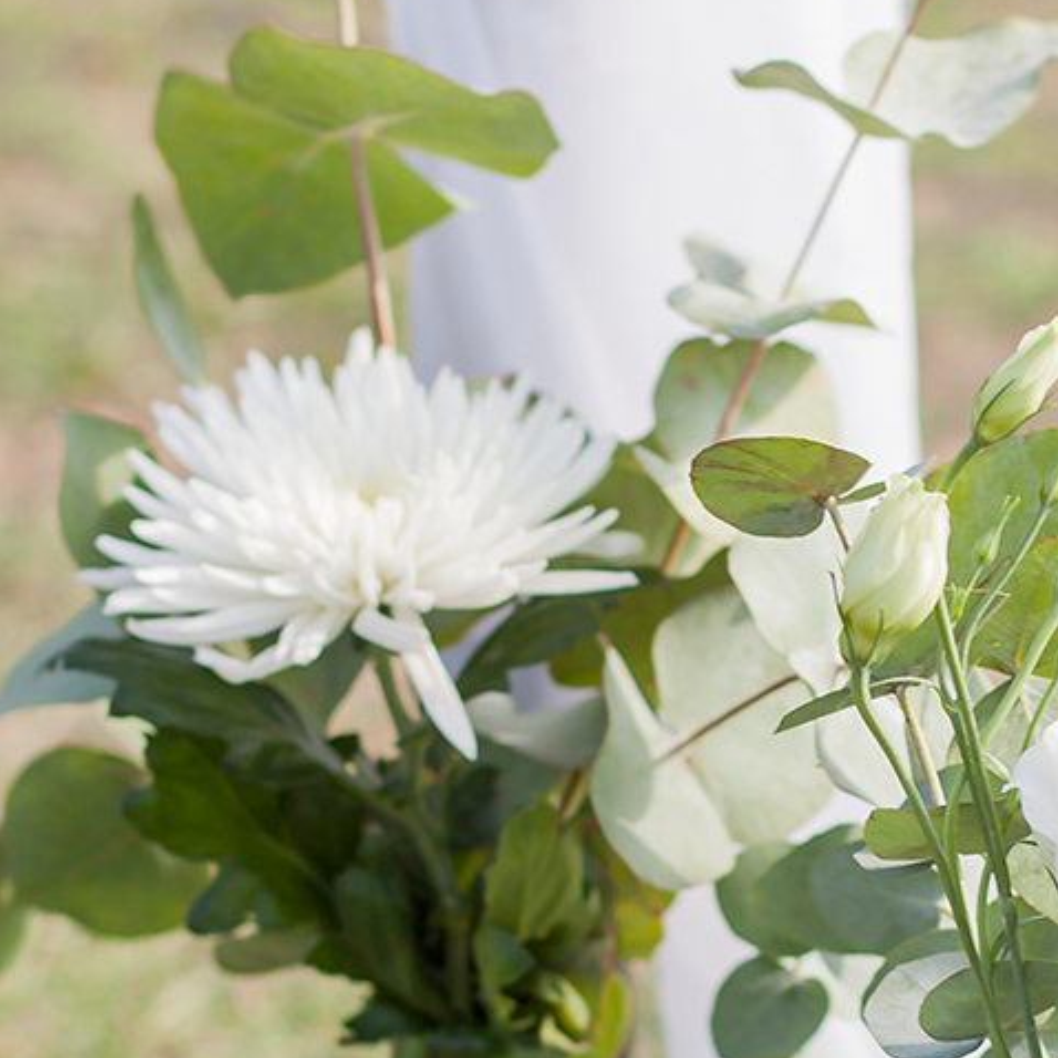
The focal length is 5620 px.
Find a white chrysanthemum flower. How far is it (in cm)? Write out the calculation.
Location: (350, 516)
Opposite edges: (102, 547), (600, 476)
Apparent span = sqrt((600 - 102)^2 + (547 - 476)^2) = 503 px
Actual span ≈ 12.3 cm
Depth = focal length * actual span / apparent span = 5620 * 12.3 / 503 = 137.4 cm
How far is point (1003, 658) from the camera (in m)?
1.344
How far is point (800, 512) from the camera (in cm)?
133.4
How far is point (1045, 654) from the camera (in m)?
1.330
